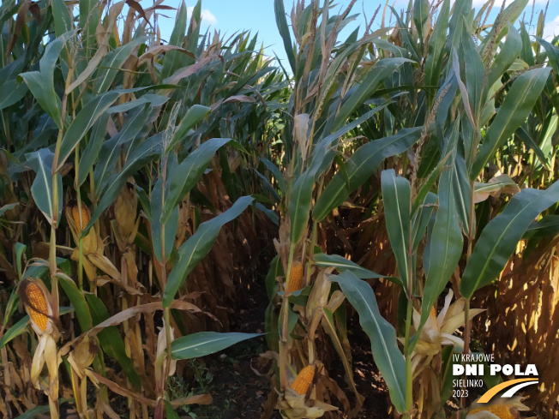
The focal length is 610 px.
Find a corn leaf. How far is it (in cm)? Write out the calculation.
Position in the image: (442, 246)
Endpoints: (415, 340), (451, 170)
Apparent size = sqrt((451 - 415)^2 + (340 - 170)^2) = 174 px
Physical size ≈ 55.0 cm
Depth = focal length * physical size / apparent size = 610 * 55.0 / 174 = 192.8 cm
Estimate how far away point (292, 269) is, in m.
2.27
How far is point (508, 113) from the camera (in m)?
2.05
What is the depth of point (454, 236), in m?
1.95
